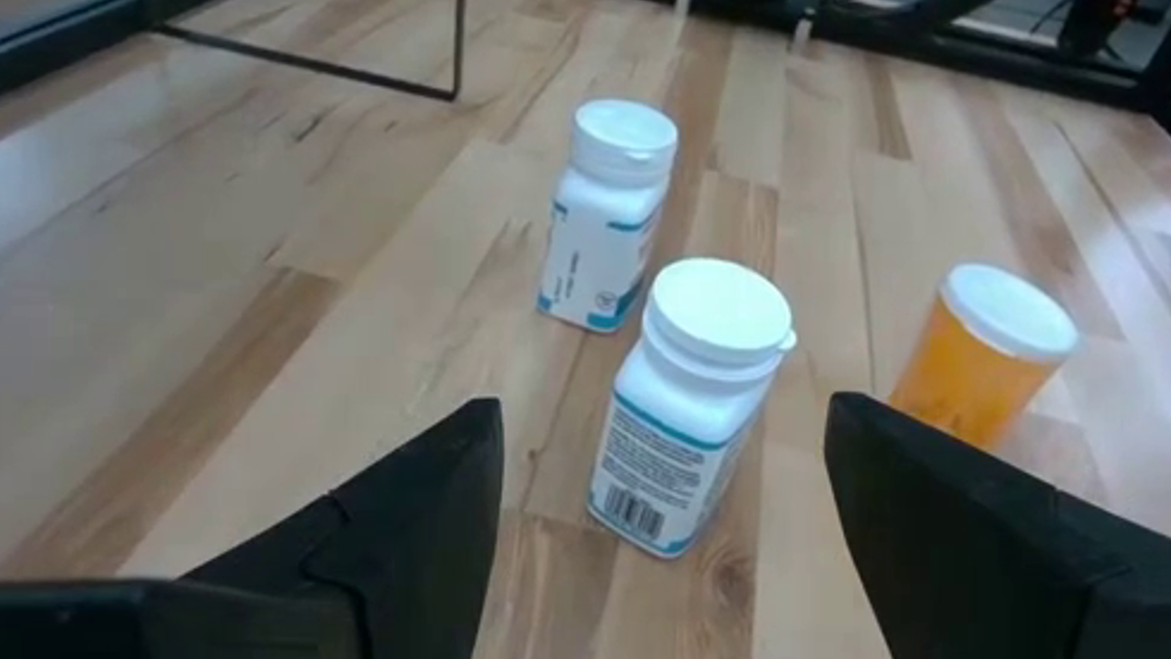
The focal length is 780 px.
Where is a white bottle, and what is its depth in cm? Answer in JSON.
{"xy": [715, 345], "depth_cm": 19.7}
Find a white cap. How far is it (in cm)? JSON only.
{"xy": [1002, 309], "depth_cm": 25.6}
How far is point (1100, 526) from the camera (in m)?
0.067
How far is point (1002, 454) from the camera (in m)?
0.302
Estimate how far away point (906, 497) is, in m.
0.083
